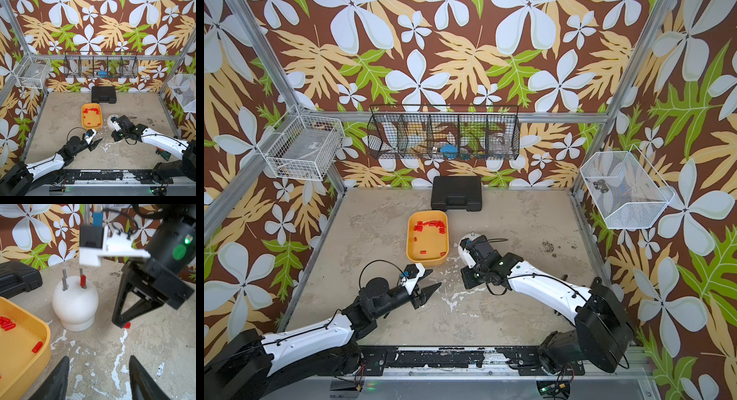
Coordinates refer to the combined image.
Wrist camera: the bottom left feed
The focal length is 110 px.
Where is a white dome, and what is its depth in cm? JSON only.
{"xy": [75, 303], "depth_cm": 24.1}
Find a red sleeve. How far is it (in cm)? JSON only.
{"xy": [83, 280], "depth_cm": 23.9}
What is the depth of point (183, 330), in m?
0.306
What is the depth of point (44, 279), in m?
0.491
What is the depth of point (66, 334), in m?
0.285
